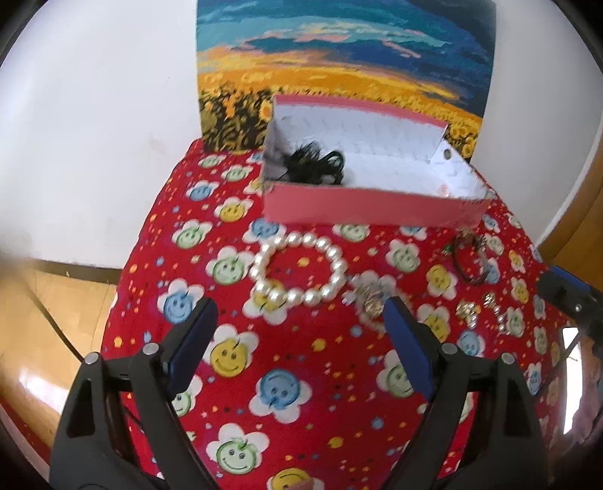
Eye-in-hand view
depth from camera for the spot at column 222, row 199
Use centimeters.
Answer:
24.6
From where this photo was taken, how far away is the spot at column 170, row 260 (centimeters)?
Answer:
18.7
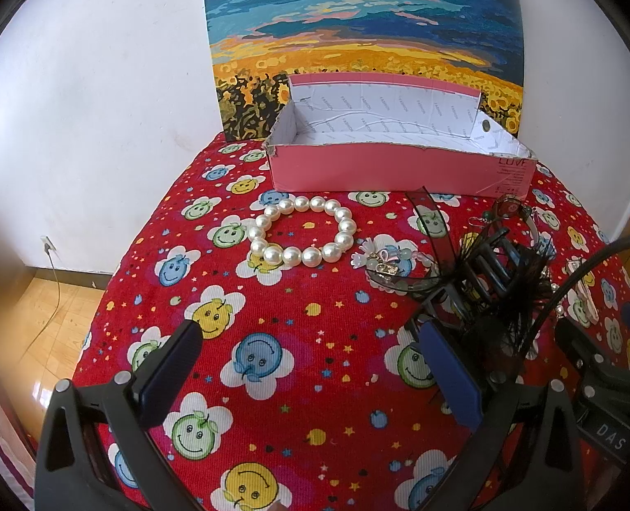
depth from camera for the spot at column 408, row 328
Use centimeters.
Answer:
13.1
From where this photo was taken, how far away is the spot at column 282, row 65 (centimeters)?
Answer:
26.9
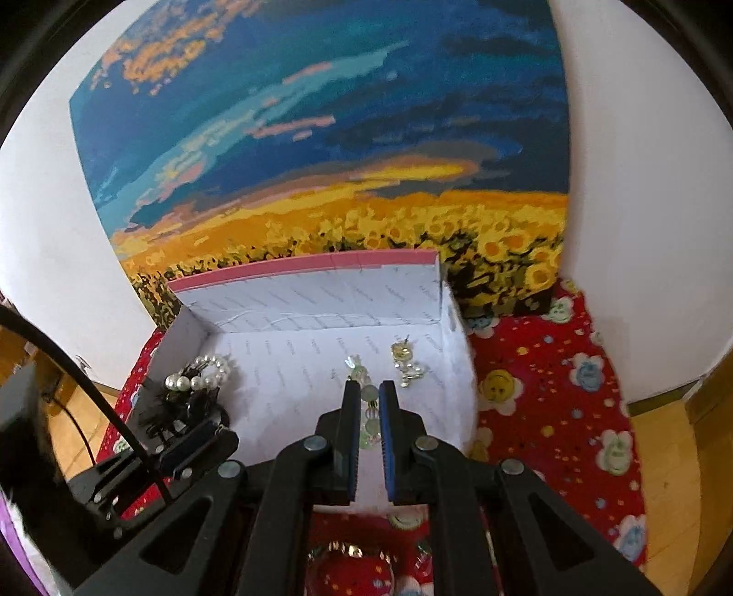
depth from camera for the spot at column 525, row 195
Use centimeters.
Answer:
16.7
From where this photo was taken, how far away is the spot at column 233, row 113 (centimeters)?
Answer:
14.9
